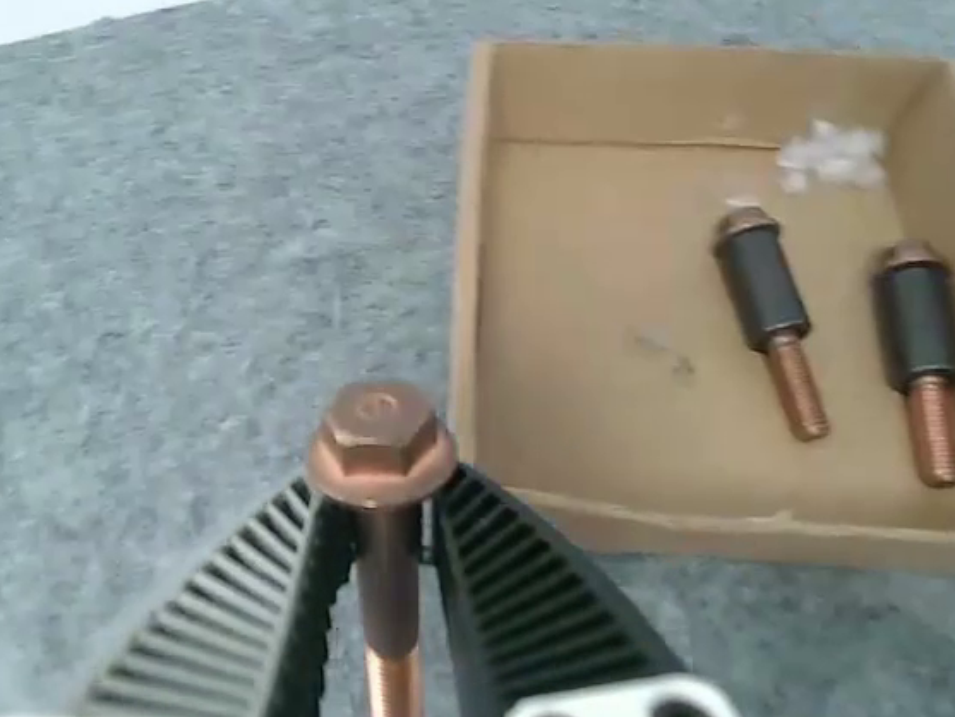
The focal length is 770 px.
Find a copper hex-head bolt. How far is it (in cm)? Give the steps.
Position in the image: (763, 294)
Opposite edges: (737, 210), (809, 439)
Apparent span = √((809 − 737)² + (439 − 210)²) = 240 px
Physical span ≈ 7.3 cm
Distance from the camera = focal length × physical span / apparent span = 770 × 7.3 / 240 = 23.4 cm
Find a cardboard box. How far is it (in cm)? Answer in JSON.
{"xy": [614, 398], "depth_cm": 22.9}
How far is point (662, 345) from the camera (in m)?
0.24
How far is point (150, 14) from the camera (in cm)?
32.9
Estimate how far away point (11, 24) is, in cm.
31.8
